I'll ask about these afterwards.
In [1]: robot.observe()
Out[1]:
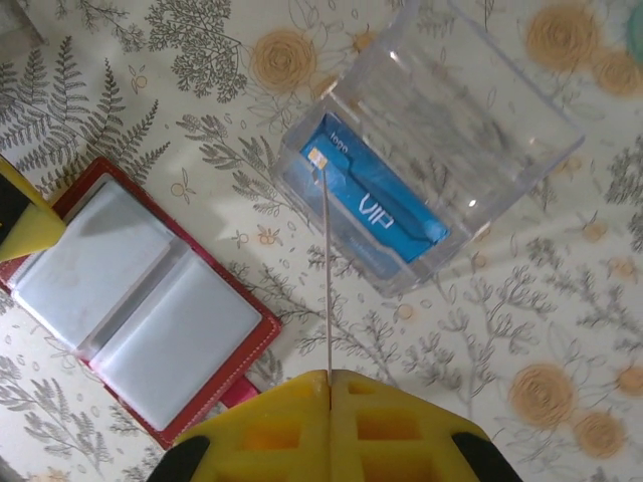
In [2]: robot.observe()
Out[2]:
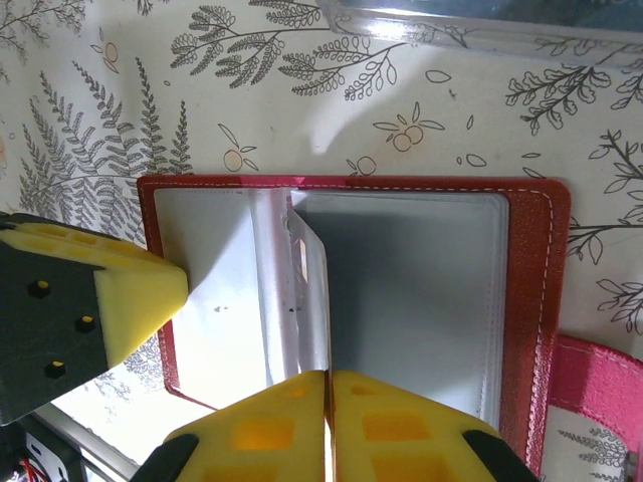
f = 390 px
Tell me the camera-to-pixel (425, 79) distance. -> Approximately 10.2 centimetres.
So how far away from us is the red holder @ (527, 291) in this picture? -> That's 10.2 centimetres.
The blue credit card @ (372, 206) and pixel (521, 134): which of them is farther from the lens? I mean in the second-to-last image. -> Pixel (521, 134) is the farther one.
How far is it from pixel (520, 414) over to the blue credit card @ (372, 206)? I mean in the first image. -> 15.9 centimetres
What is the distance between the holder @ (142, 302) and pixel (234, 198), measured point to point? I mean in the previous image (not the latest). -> Approximately 8.4 centimetres.
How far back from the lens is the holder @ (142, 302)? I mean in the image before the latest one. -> Looks like 23.6 centimetres.
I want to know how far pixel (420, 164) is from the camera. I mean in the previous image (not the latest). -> Looks like 24.1 centimetres.
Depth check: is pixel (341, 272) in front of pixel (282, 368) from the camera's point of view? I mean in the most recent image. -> yes
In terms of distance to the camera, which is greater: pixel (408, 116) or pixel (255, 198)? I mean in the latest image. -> Pixel (255, 198), by depth.
